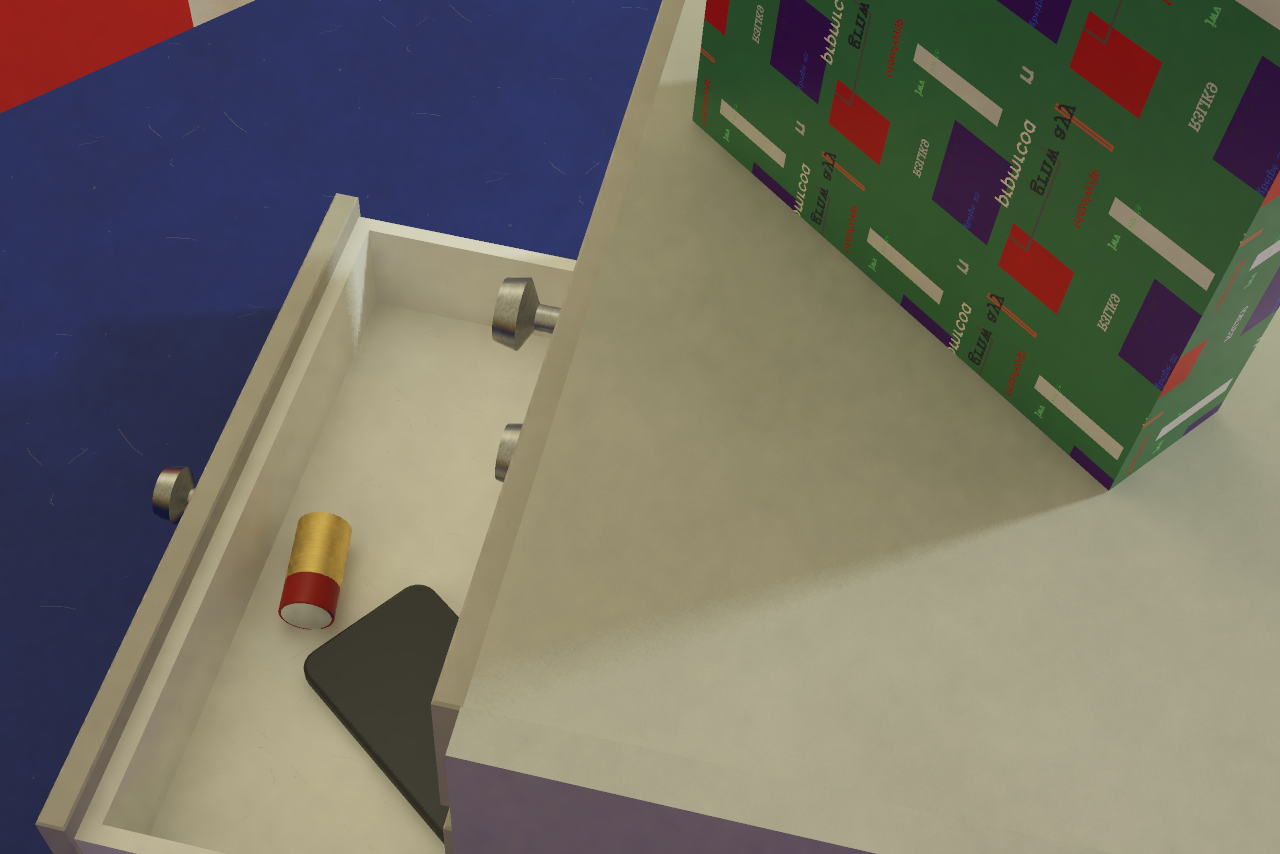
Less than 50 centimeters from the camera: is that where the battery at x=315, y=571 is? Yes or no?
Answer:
no
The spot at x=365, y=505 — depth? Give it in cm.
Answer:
78 centimeters
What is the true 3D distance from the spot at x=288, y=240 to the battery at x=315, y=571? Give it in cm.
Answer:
26 centimeters
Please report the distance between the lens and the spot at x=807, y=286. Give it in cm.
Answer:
52 centimeters
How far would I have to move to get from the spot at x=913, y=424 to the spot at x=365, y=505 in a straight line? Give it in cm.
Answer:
37 centimeters
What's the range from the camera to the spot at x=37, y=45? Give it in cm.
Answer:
188 centimeters
